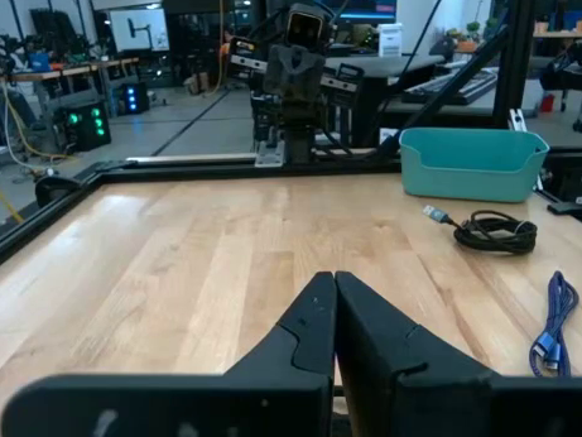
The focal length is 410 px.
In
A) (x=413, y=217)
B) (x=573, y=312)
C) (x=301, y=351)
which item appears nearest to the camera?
(x=301, y=351)

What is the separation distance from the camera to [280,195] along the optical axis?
65.6cm

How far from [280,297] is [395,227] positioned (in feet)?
0.680

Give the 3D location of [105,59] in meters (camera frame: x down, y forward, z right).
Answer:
(-1.913, 4.953, -2.243)

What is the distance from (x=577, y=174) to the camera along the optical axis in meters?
0.728

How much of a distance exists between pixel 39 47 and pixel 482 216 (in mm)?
5003

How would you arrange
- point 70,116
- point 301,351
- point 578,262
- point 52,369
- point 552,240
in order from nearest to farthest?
point 301,351 → point 52,369 → point 578,262 → point 552,240 → point 70,116

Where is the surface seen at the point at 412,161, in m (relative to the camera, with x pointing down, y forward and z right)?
(-0.084, 0.601, 0.178)

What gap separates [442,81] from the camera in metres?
1.093

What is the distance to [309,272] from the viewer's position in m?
0.439

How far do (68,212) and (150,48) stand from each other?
17.717ft

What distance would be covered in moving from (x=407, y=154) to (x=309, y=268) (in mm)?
263

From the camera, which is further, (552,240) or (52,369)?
(552,240)

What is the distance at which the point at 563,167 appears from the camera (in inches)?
28.56

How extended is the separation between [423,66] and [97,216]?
94.9 centimetres

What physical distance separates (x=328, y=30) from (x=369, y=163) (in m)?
0.254

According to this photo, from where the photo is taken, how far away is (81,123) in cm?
447.1

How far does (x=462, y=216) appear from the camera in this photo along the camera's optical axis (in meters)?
0.555

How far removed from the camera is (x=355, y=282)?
0.097m

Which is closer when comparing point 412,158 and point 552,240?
point 552,240

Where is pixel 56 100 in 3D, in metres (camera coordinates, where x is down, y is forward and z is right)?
(-1.244, 4.318, -2.478)

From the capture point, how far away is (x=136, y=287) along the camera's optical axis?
0.422 meters
